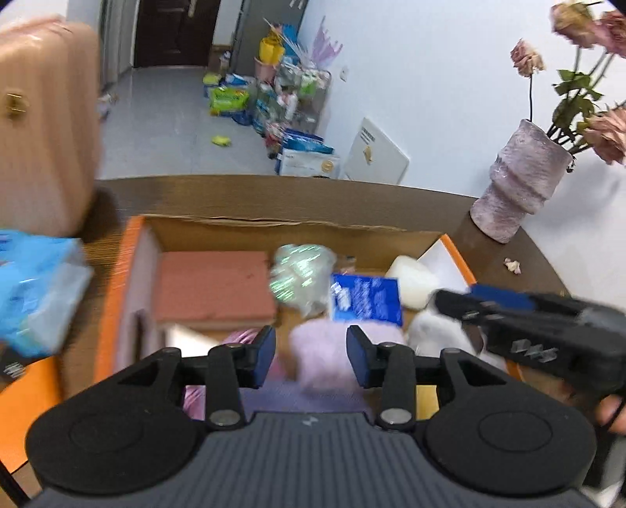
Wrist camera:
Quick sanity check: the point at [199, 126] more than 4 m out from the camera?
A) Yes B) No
B
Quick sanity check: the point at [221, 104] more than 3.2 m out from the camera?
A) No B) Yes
A
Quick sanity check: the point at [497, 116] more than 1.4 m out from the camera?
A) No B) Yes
A
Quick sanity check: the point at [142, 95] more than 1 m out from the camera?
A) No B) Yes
B
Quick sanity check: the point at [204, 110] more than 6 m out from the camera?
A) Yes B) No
B
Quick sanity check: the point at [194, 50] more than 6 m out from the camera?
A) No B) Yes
A
